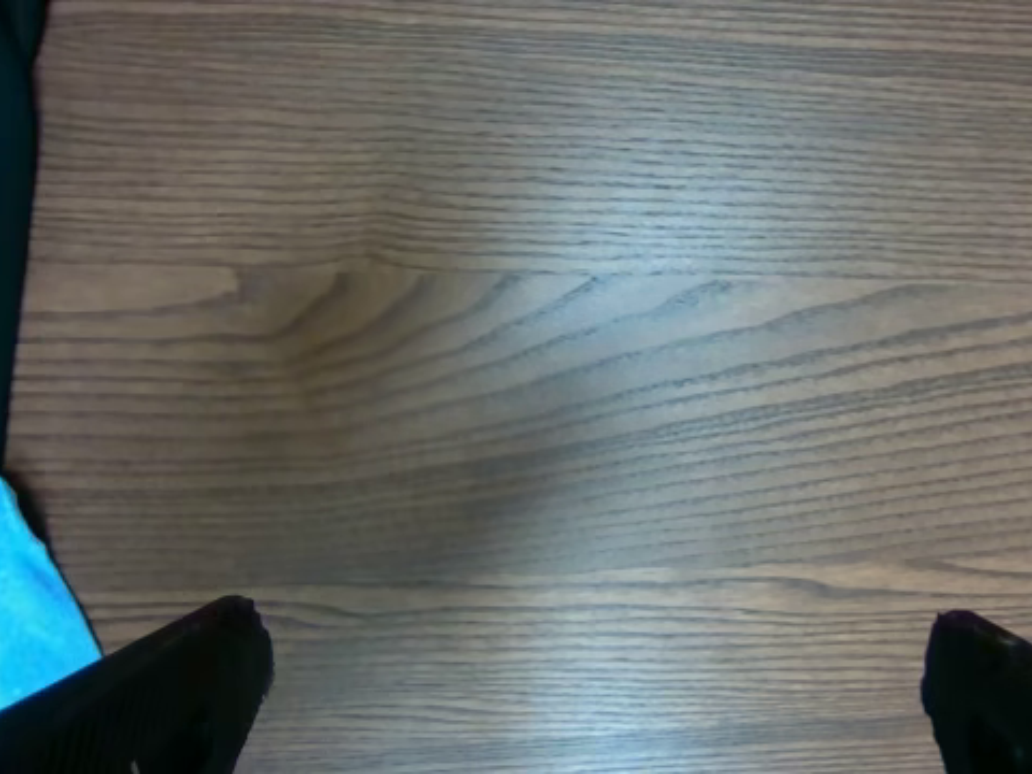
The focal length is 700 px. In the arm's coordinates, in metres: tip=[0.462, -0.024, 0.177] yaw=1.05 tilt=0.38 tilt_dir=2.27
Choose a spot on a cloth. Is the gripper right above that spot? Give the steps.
Cloth: at (1, 637)
Spot straight below the gripper: (532, 427)
Offset right in the image: about -0.193 m
Offset up in the image: about -0.075 m
Image right, in the arm's axes = (cos(yaw), sin(yaw)) = (cos(1.05), sin(1.05)) = (0.498, 0.867)
Image up, in the arm's axes = (-sin(yaw), cos(yaw)) = (-0.867, 0.498)
Move = offset right * image right + offset up * image up = -0.193 * (0.498, 0.867) + (-0.075) * (-0.867, 0.498) = (-0.031, -0.205) m
New position = tip + move = (0.462, -0.024) + (-0.031, -0.205) = (0.431, -0.229) m
Length of the move = sqrt((-0.031)^2 + (-0.205)^2) = 0.207 m
Lined up (within 0.02 m)? 0.207 >= 0.02, so no
